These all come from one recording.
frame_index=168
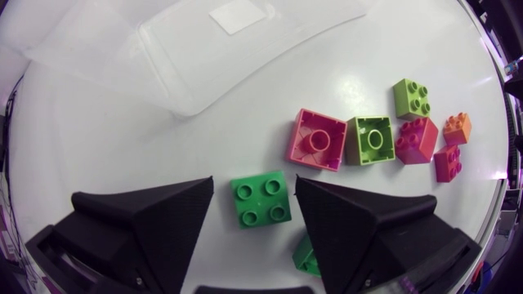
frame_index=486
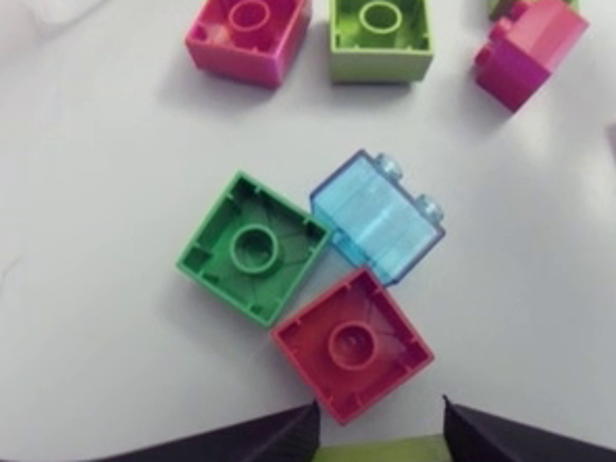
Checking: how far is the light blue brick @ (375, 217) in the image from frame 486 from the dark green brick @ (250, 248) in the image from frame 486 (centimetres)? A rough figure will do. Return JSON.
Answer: {"estimate_cm": 4}
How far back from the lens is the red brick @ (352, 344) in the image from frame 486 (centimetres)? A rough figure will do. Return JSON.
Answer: {"estimate_cm": 13}
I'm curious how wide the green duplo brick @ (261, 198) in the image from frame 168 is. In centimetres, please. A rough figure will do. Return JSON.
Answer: {"estimate_cm": 3}
